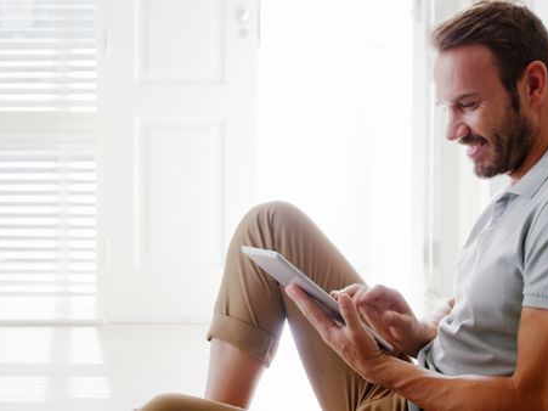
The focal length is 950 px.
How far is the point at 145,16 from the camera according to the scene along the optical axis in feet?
12.3

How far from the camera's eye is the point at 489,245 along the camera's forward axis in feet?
4.16

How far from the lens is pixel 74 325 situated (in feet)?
12.4

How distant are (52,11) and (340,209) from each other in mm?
1729

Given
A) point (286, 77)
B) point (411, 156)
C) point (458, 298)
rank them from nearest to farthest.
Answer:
point (458, 298) → point (411, 156) → point (286, 77)

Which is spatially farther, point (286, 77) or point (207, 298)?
point (286, 77)

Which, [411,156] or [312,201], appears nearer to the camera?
[411,156]

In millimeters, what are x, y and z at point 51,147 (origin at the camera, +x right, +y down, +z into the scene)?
(-884, -229, 3808)

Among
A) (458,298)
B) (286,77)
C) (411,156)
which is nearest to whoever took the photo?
(458,298)

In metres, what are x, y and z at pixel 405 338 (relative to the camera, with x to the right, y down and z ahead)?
(0.21, 0.22, 1.55)

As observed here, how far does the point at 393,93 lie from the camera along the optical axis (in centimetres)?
434

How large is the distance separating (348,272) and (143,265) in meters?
2.19

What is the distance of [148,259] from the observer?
378 cm

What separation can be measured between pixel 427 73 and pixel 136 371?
4.91ft

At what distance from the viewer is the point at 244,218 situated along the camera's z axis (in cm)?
172

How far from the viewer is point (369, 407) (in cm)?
147

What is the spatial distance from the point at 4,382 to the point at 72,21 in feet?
5.30

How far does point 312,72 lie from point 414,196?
4.13 ft

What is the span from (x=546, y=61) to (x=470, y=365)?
16.4 inches

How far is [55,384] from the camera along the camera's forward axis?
8.85 ft

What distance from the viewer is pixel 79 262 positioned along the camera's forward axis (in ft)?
12.6

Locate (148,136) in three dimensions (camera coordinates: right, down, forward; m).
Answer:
(-0.49, -0.27, 3.76)

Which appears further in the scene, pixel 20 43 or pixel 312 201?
pixel 312 201
